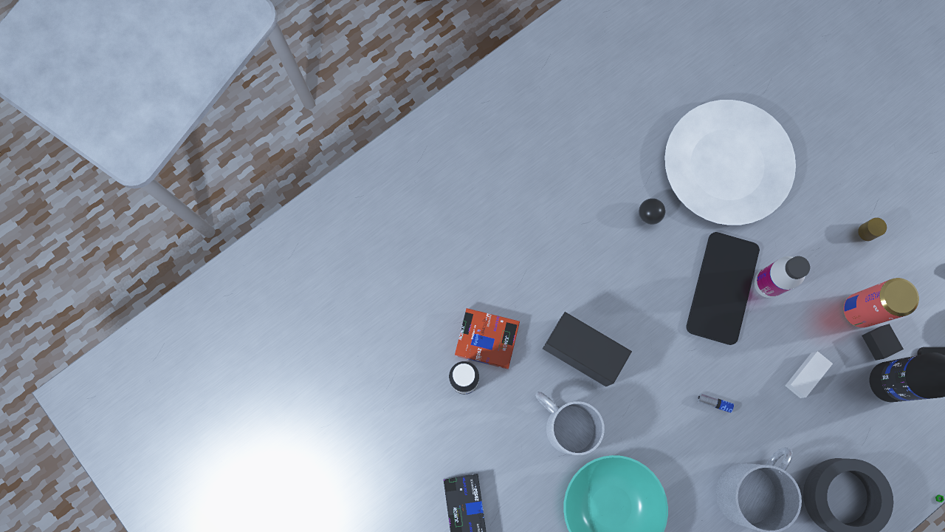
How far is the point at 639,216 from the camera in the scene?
140.1 cm

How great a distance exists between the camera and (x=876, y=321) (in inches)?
51.26

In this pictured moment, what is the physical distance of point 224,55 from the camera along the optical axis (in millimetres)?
1695

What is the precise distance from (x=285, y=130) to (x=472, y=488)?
1.15 m

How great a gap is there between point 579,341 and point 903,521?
537 mm

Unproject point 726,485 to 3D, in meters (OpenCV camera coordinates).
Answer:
(0.354, 0.306, 1.279)

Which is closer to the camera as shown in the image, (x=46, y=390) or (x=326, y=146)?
(x=46, y=390)

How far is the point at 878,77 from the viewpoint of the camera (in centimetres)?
144.3

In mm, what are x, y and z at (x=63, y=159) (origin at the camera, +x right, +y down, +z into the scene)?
(-956, -249, 2138)

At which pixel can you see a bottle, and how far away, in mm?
[464,377], 1247 mm

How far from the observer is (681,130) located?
1410mm

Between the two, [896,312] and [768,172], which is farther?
[768,172]

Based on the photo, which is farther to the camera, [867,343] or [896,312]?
[867,343]

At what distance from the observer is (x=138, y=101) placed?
167.9 cm

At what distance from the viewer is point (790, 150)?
1.40 metres

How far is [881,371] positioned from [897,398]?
4.3 centimetres

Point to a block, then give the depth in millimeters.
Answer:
(808, 374), 1330 millimeters

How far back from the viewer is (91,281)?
82.02 inches

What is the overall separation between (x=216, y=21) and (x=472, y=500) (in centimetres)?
101.0
